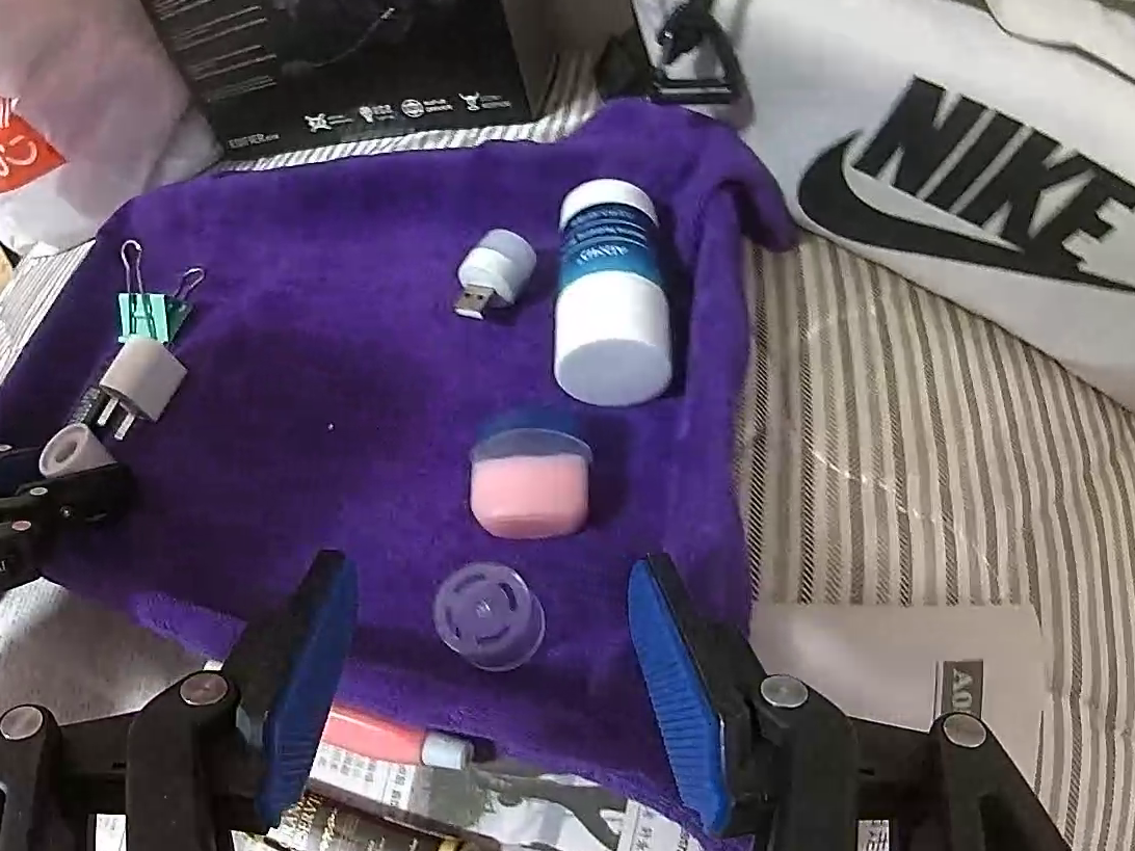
> If your eyes travel up the frame, which of the blue-white bottle near x=610, y=307 or the pink tube is the final one they meet?
the blue-white bottle
> After turning this image a quarter turn counterclockwise, is the pink tube below or above the blue-white bottle near x=610, y=307?
below
> If this image were displayed mirrored, would the part of the white Nike bag near x=971, y=62 show up on the right or left half?
left
> From the camera's view, would pushing the pink tube on its right side make it slide toward the blue-white bottle near x=610, y=307?
no
